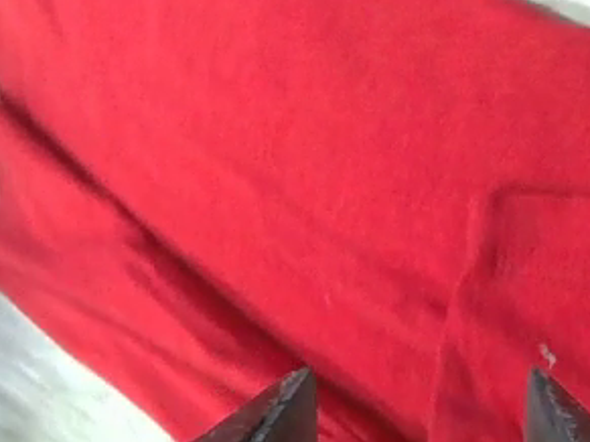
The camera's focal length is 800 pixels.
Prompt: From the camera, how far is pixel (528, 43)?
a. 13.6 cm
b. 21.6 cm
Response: b

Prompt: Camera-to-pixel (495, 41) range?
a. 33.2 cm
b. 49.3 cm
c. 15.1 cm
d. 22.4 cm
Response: d

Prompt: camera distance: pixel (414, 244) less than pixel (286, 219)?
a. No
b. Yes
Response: b

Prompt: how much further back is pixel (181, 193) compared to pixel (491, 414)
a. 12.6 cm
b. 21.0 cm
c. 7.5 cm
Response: a

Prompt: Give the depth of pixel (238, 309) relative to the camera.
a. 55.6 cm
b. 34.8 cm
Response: b

